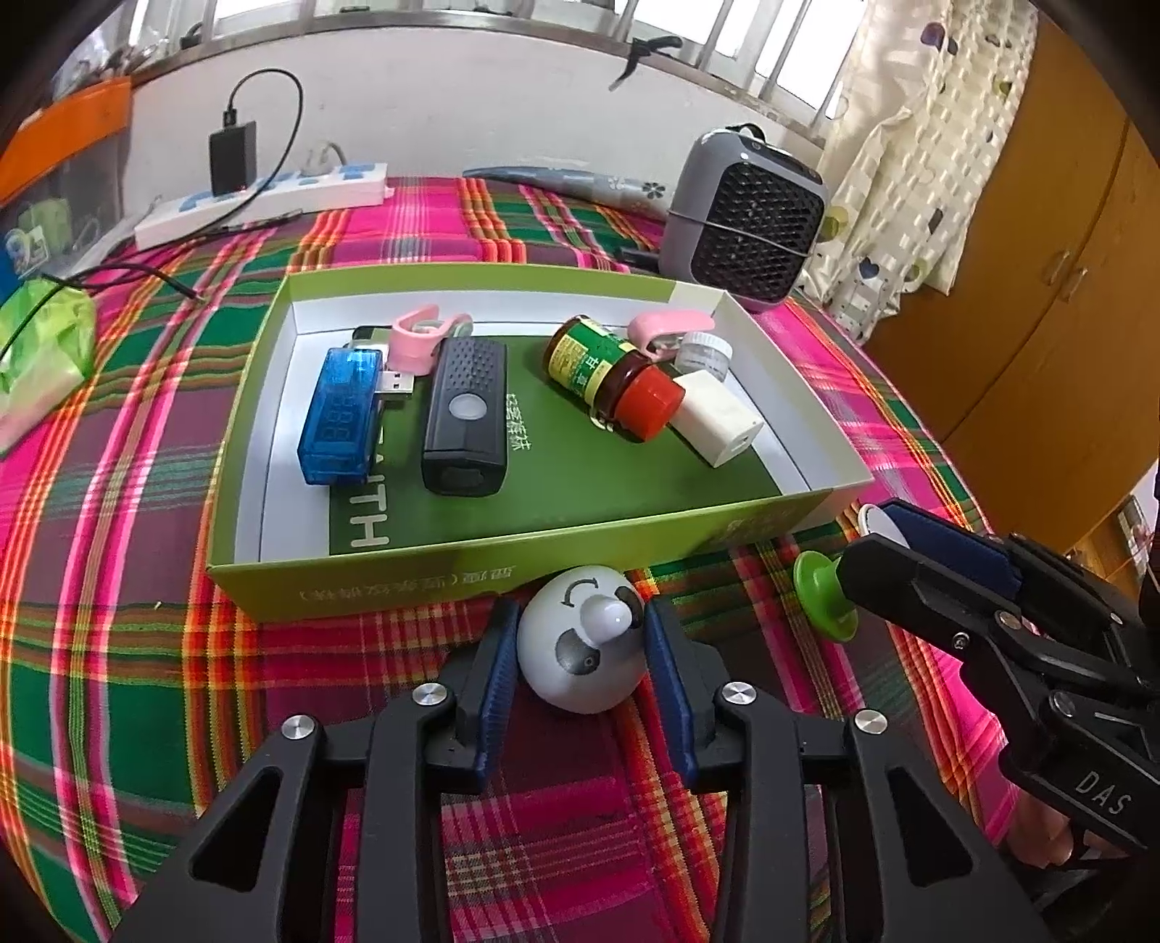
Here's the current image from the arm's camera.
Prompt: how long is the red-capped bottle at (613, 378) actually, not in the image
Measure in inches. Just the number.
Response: 2.3

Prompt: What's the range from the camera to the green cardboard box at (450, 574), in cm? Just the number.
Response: 11.0

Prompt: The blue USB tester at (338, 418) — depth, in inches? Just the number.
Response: 4.8

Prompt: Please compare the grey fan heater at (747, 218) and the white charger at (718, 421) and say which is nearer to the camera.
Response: white charger

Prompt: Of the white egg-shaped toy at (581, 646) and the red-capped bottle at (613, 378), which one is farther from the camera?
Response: red-capped bottle

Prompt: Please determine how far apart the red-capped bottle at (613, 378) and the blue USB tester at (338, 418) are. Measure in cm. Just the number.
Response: 10.2

